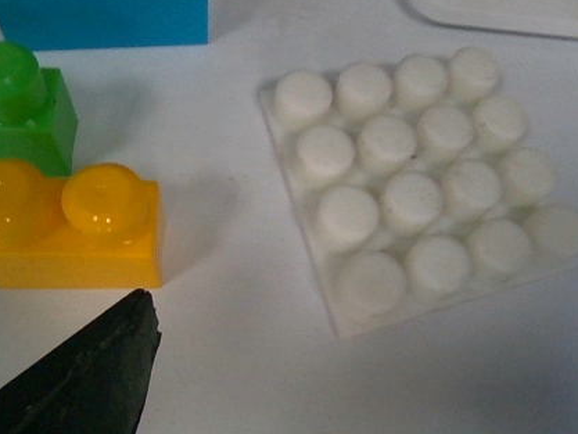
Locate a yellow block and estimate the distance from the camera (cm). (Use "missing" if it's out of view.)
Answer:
column 63, row 225, 19.3 centimeters
